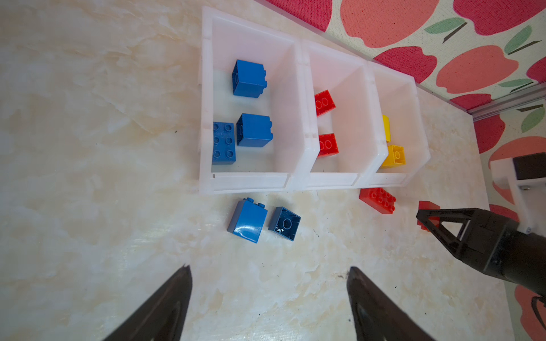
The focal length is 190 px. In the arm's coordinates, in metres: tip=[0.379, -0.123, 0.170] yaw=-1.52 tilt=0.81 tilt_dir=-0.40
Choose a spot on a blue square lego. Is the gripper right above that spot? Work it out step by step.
Blue square lego: pixel (283, 223)
Spot straight below the gripper: (216, 241)
Gap right in the picture ≈ 0.079 m
Gap up in the picture ≈ 0.019 m
Picture right, in the arm's axes = (cos(yaw), sin(yaw)) = (cos(-1.52), sin(-1.52)) = (0.051, -0.999)
Picture up, in the arm's axes = (-sin(yaw), cos(yaw)) = (0.999, 0.051)
Move = gap right × picture right + gap up × picture up = 0.079 × (0.051, -0.999) + 0.019 × (0.999, 0.051) = (0.023, -0.078) m
Target = tip + move = (0.379, -0.123) + (0.023, -0.078) = (0.402, -0.201) m
Length of the move = √(0.023² + (-0.078)²) = 0.081 m
Lined up (within 0.02 m)? 0.081 ≥ 0.02, so no
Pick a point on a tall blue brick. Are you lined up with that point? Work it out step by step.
Tall blue brick: pixel (249, 82)
Spot straight below the gripper: (216, 241)
Gap right in the picture ≈ 0.025 m
Gap up in the picture ≈ 0.189 m
Picture right, in the arm's axes = (cos(yaw), sin(yaw)) = (cos(-1.52), sin(-1.52)) = (0.051, -0.999)
Picture up, in the arm's axes = (-sin(yaw), cos(yaw)) = (0.999, 0.051)
Move = gap right × picture right + gap up × picture up = 0.025 × (0.051, -0.999) + 0.189 × (0.999, 0.051) = (0.190, -0.015) m
Target = tip + move = (0.379, -0.123) + (0.190, -0.015) = (0.569, -0.138) m
Length of the move = √(0.190² + (-0.015)²) = 0.191 m
Lined up (within 0.02 m)? 0.191 ≥ 0.02, so no
